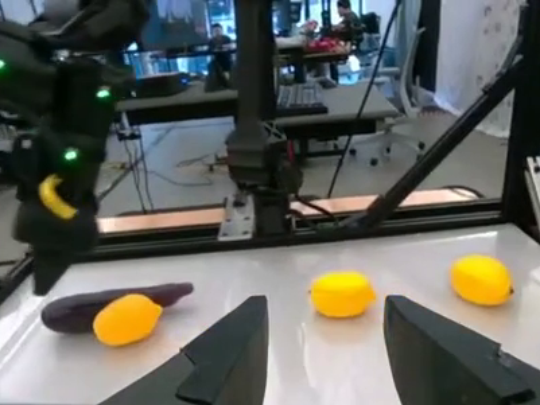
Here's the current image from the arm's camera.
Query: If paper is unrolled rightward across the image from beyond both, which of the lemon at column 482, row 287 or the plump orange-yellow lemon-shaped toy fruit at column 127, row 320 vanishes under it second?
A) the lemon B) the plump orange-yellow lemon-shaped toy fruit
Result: A
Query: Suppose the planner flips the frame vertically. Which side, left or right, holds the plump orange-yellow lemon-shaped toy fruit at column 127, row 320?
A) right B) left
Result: B
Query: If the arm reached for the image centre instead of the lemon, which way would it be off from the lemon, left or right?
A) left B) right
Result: A
